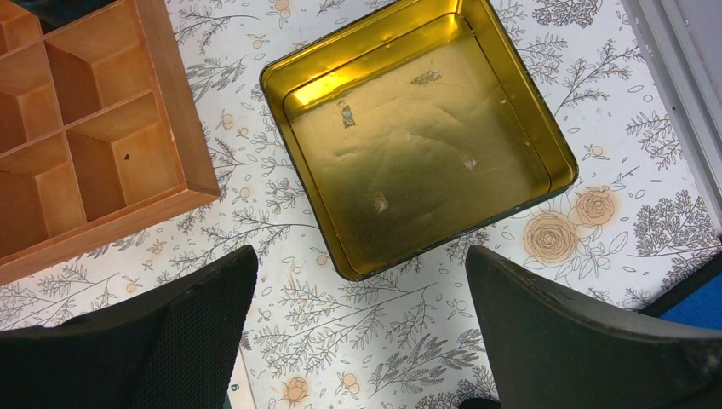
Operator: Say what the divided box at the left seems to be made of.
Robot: Wood
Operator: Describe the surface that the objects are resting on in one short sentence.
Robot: The objects rest on a white surface printed with grey leafy sprigs and orange flowers.
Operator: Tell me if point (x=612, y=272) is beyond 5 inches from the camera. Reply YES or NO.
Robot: YES
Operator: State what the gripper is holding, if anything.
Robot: Nothing
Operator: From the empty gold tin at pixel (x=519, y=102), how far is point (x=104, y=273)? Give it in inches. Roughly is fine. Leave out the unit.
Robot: 15
